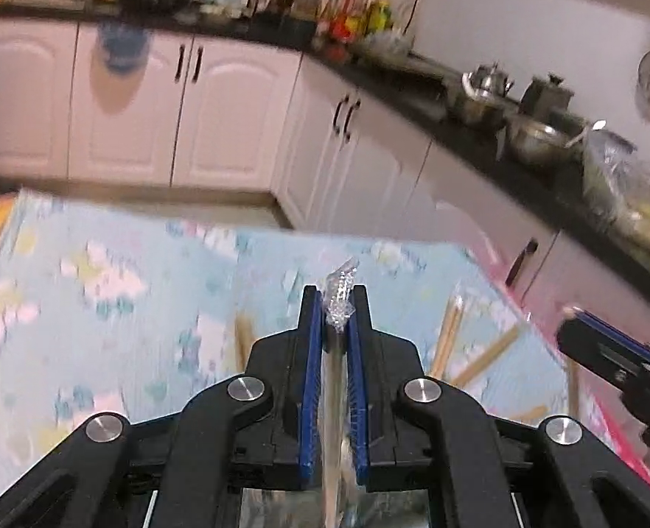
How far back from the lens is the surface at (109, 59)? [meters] 1.241 m
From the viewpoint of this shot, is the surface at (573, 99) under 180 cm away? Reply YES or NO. YES
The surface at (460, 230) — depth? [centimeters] 89.2 cm
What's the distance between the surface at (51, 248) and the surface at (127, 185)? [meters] 1.201 m
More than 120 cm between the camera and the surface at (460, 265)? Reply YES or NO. NO
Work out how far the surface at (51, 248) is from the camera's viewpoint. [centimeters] 50.0 cm
